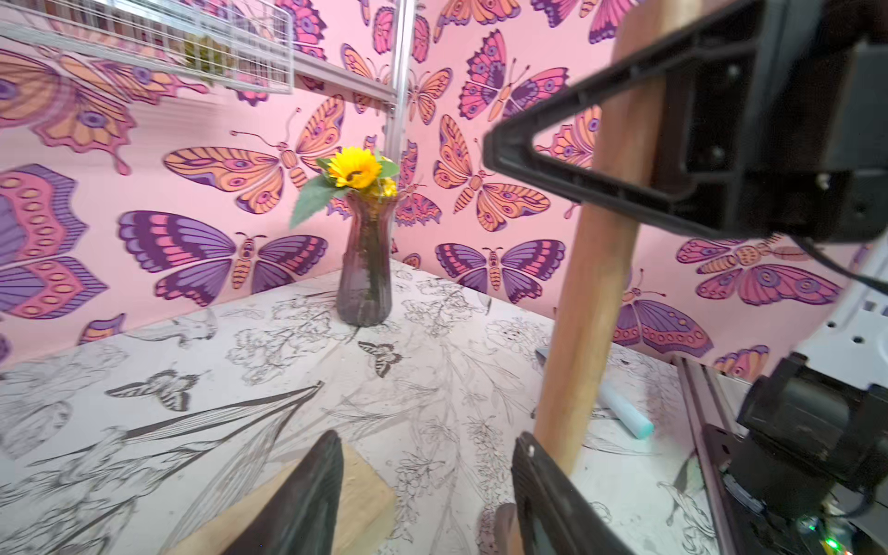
Measure the width of the sunflower at (356, 168) from the image. Approximately 67 millimetres
Need depth of the sunflower at (356, 168) from the camera. Approximately 444 millimetres
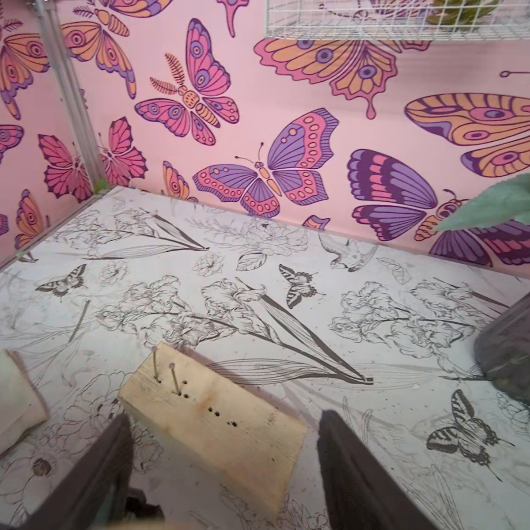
Need depth of the wooden block at (231, 431) from the camera. Approximately 312 millimetres
